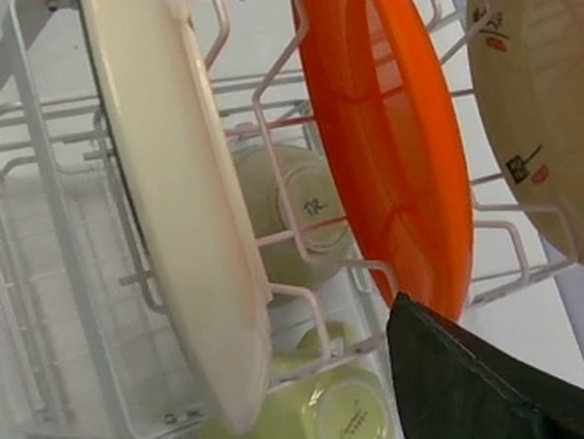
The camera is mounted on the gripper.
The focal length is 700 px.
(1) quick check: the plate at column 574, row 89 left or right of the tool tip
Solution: Right.
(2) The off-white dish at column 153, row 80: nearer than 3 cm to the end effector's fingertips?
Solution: No.
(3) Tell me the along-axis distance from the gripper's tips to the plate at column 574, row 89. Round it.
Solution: About 15 cm.
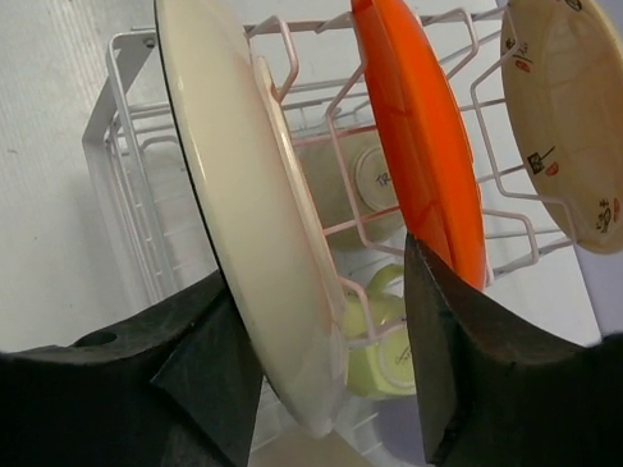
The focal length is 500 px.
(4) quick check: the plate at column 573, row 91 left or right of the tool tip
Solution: Right.
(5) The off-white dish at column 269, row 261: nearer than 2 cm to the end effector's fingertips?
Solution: No.
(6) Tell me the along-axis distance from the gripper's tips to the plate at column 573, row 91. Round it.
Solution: About 13 cm.
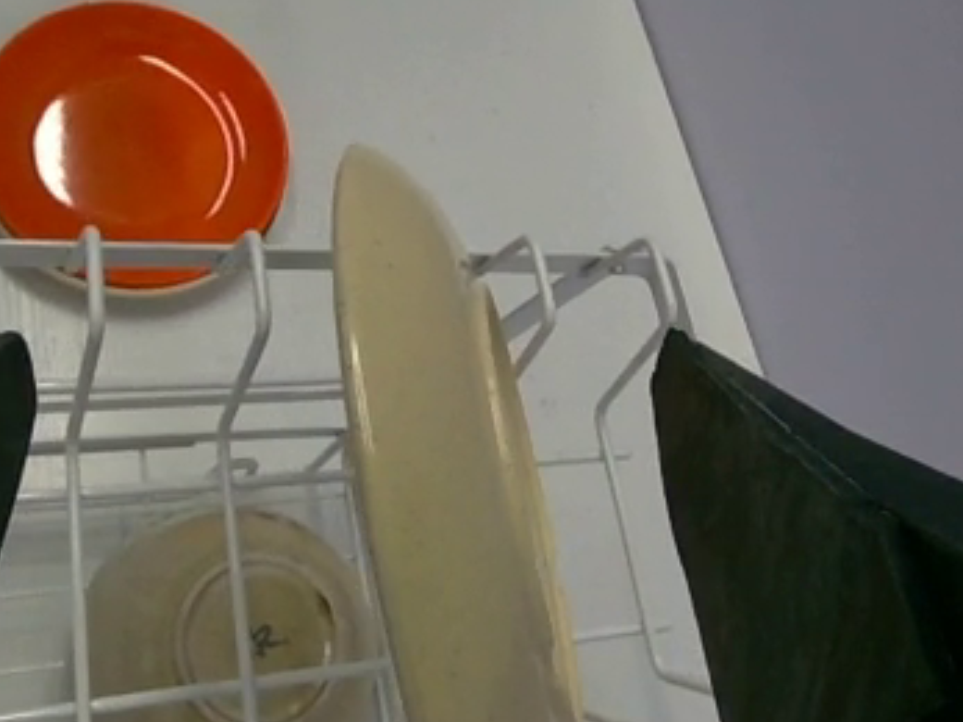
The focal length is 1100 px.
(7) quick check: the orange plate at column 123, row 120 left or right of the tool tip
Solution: Left.
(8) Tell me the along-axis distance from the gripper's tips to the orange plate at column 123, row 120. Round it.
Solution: About 31 cm.
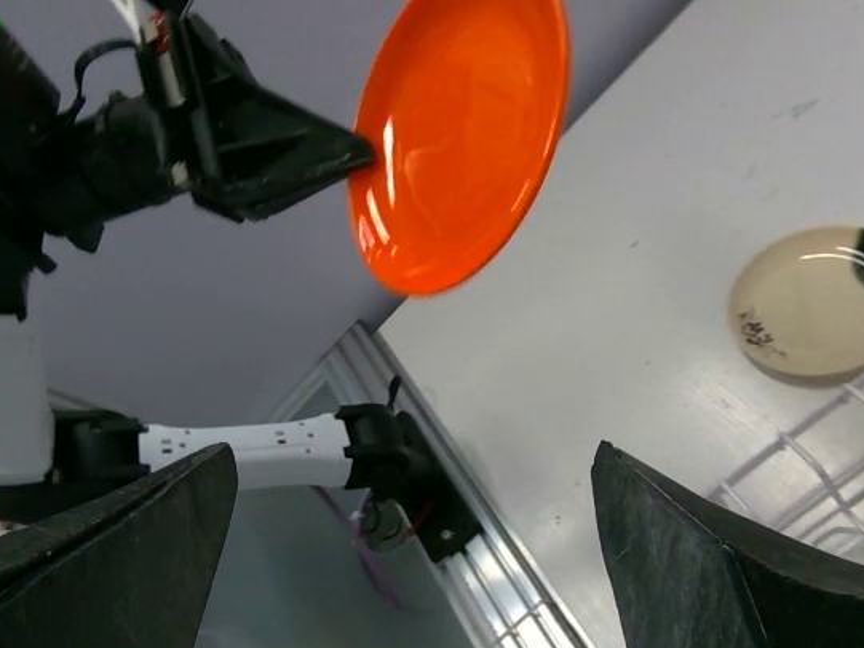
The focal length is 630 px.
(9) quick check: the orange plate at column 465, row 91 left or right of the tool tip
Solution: Right.
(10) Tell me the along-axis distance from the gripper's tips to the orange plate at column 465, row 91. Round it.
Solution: About 21 cm.
